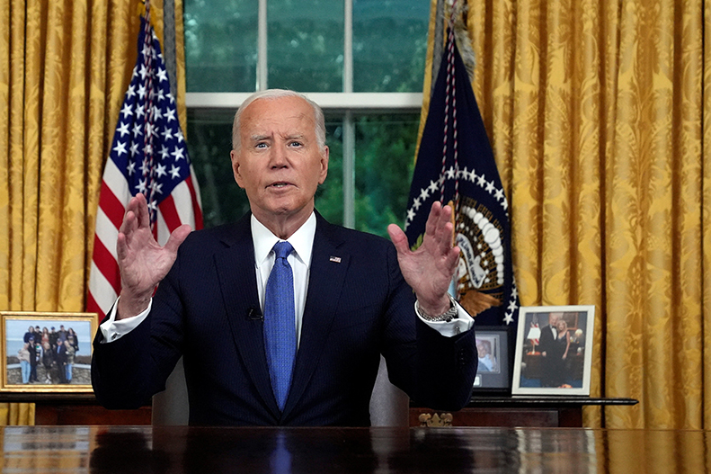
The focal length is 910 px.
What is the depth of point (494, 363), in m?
3.309
